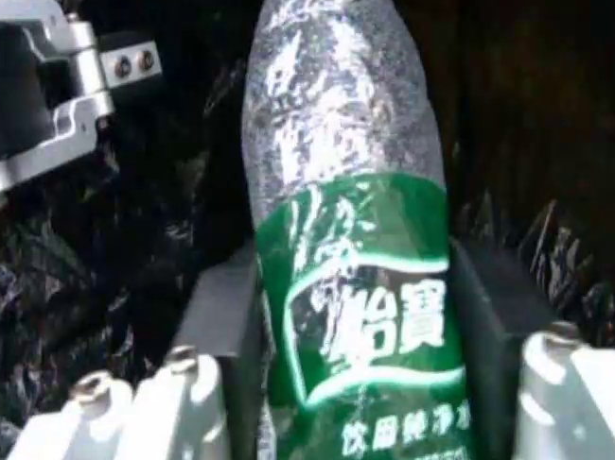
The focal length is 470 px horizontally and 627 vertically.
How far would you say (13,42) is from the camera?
139 mm

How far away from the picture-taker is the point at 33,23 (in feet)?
0.471

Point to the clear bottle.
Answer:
(337, 155)

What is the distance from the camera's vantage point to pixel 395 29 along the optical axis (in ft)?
0.388

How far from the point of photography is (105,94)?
163 mm

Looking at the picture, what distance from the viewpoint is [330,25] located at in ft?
0.368

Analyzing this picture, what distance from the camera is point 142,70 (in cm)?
17.6

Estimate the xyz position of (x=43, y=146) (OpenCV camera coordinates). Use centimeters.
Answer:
(-8.3, -2.0, 14.8)

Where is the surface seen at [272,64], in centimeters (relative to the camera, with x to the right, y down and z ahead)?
(-0.9, -3.1, 11.5)

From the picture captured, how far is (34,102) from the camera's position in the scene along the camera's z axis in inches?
5.73

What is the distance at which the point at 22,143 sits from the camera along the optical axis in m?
0.141
